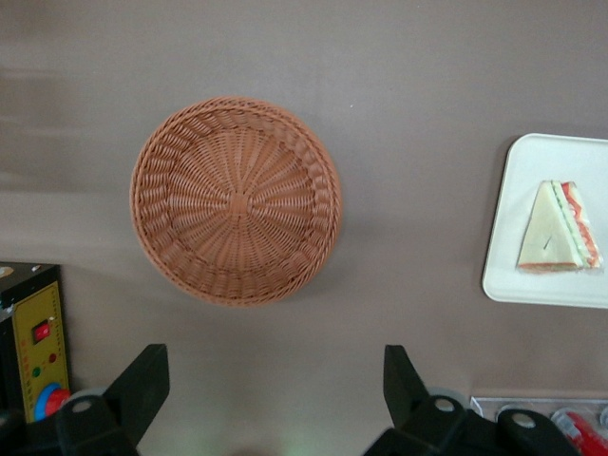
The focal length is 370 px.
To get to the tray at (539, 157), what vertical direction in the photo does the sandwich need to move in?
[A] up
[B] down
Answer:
A
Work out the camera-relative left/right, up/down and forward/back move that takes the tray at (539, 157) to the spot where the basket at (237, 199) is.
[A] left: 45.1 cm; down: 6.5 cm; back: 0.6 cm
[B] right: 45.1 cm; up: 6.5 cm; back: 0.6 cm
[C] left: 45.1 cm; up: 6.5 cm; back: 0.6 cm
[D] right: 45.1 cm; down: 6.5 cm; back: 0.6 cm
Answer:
A
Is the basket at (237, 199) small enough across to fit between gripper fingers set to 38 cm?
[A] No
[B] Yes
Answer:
B
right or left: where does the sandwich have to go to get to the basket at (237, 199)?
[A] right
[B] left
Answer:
B
